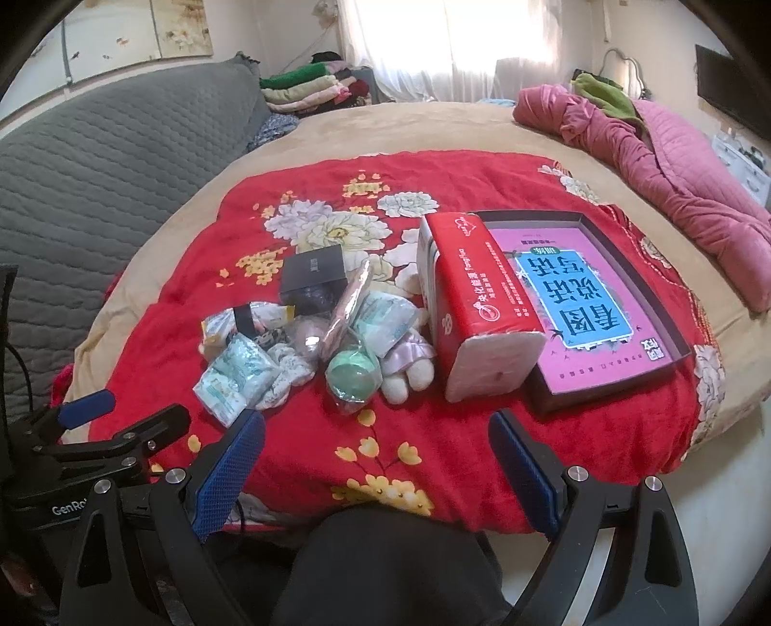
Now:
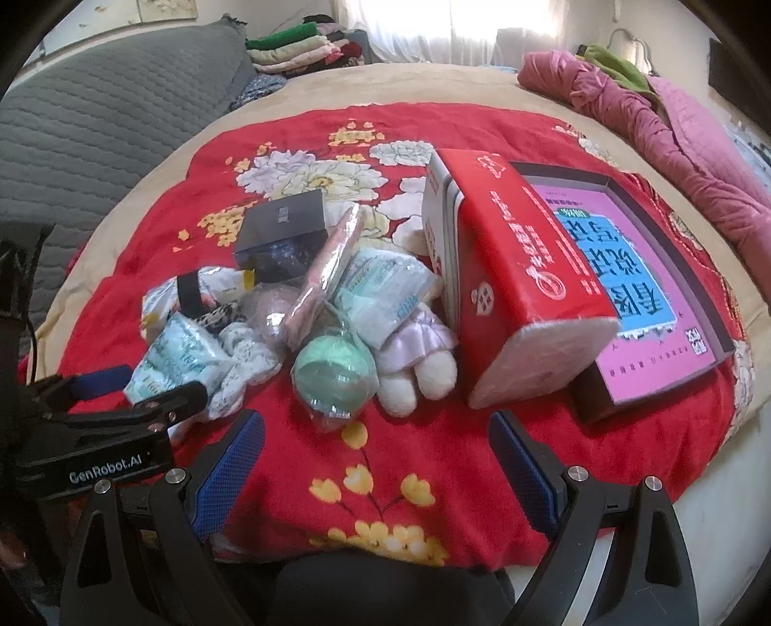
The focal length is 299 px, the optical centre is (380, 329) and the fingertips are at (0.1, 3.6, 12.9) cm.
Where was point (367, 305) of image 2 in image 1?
[375, 330]
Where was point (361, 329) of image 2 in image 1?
[371, 345]
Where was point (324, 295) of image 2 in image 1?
[347, 324]
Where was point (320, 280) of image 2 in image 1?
[344, 314]
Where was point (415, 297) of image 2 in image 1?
[406, 325]
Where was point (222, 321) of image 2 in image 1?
[270, 342]
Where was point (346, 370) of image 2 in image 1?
[362, 369]
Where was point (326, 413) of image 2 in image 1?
[348, 401]
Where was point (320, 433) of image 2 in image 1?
[343, 415]
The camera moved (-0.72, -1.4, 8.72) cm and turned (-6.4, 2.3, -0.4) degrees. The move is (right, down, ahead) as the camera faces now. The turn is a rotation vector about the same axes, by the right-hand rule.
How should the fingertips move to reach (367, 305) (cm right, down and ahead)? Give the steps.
Match in image 1: (375, 330)
Lens distortion: small
Without the rotation = (375, 330) rotated by (6.4, -2.3, 0.4) degrees = (363, 296)
Shift in y = 296 - 305 = -9 px, too small to triangulate
Depth ≈ 15.7 cm
Right of the camera = (x - centre x) × depth / focal length = (367 - 380) × 15.7 / 299 = -0.7 cm
Down from the camera = (y - centre y) × depth / focal length = (305 - 329) × 15.7 / 299 = -1.3 cm
Offset = (right, down, depth) - fingertips = (-0.7, -1.3, 15.7) - (0.1, 3.6, 12.9) = (-0.8, -4.9, 2.8) cm
Is that point where the fingertips would close? no
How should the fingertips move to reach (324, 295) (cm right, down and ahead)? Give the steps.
Match in image 1: (347, 324)
Lens distortion: small
Without the rotation = (347, 324) rotated by (6.4, -2.3, 0.4) degrees = (335, 290)
Shift in x = 335 - 324 = 11 px
Pixels from centre = 335 - 380 = -45 px
Depth = (focal length × move right - pixels from centre × move ahead) / shift = (299 × (-0.72) - (-45) × 8.72) / 11 = (-215.28 - (-392.4)) / 11 = 177.12 / 11 = 16.1 cm
Right of the camera = (x - centre x) × depth / focal length = (324 - 380) × 16.1 / 299 = -3.0 cm
Down from the camera = (y - centre y) × depth / focal length = (295 - 329) × 16.1 / 299 = -1.8 cm
Offset = (right, down, depth) - fingertips = (-3.0, -1.8, 16.1) - (0.1, 3.6, 12.9) = (-3.1, -5.4, 3.2) cm
Is that point where the fingertips would close? no
